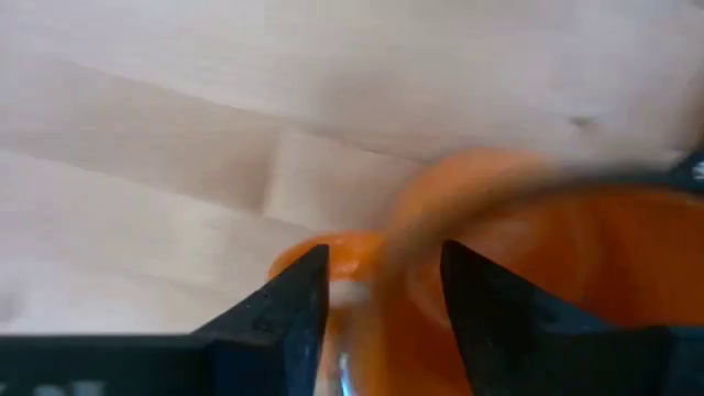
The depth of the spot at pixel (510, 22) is 151 mm.
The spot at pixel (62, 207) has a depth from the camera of 174 mm.
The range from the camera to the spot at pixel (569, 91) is 157 mm.
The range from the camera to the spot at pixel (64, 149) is 167 mm.
